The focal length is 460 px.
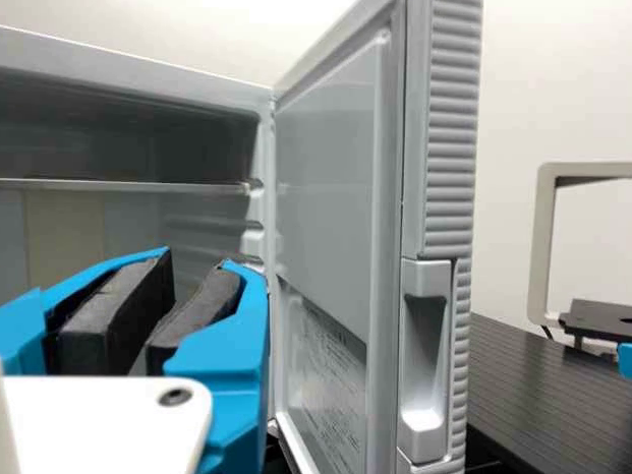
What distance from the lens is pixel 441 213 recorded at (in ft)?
0.73

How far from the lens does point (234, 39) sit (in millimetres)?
708

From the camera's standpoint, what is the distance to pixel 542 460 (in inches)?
13.27

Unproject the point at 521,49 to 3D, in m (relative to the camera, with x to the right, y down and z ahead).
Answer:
(0.344, -0.315, 0.770)

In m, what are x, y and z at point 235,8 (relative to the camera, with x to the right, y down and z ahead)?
(-0.124, -0.352, 0.705)

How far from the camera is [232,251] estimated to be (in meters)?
0.45

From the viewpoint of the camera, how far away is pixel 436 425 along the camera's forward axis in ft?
0.79

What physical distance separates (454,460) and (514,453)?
5.32 inches

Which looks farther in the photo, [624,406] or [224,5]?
[224,5]

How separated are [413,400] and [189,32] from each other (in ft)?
2.09

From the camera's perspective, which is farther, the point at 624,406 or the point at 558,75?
the point at 558,75

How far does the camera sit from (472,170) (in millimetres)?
229

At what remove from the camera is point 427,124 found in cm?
21.7

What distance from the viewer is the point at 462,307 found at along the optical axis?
23.4 cm

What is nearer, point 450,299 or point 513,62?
point 450,299

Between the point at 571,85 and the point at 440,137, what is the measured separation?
68.2 centimetres

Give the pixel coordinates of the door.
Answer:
(332, 194)

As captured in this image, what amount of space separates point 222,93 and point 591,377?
1.570 ft
